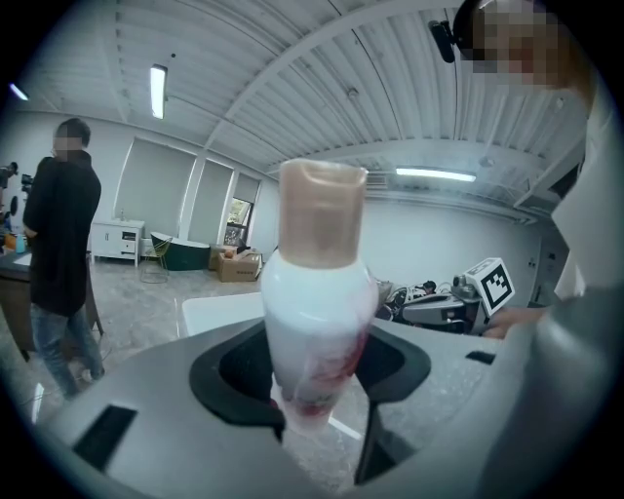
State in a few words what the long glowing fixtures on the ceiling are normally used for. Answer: Lighting the room
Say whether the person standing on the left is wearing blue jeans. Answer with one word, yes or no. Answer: Yes
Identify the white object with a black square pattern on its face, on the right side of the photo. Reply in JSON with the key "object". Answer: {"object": "fiducial marker cube"}
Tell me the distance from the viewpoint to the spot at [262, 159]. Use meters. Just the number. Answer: 3.52
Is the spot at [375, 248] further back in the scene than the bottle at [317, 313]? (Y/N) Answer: Y
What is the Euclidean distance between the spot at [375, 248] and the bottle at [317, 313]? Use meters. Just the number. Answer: 3.80
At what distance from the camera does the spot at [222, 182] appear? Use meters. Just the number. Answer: 3.41
